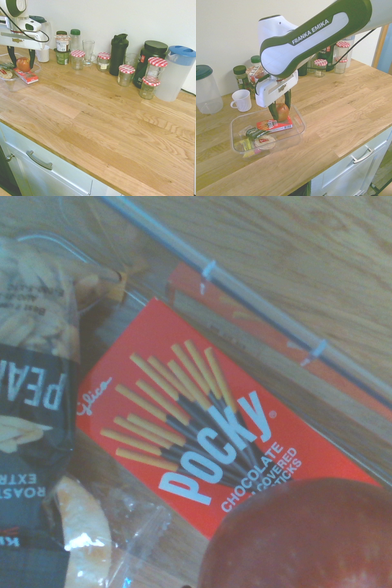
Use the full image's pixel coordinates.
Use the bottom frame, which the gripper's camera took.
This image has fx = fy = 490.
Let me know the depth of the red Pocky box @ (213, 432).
23.2 cm
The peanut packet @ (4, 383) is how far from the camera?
20.9 cm
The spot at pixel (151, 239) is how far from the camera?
26.6 cm
